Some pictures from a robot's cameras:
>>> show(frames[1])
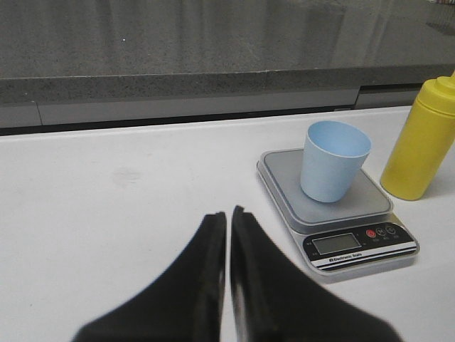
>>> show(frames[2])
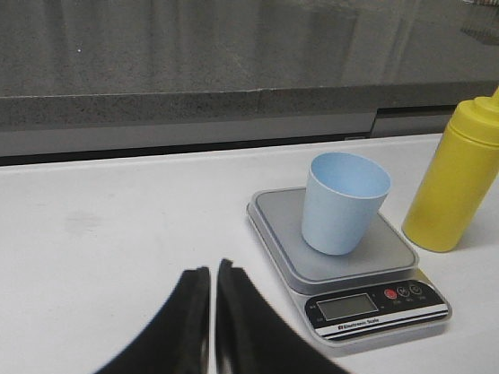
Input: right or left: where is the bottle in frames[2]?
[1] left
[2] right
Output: 2
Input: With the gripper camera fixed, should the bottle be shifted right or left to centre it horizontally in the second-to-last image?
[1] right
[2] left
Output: 2
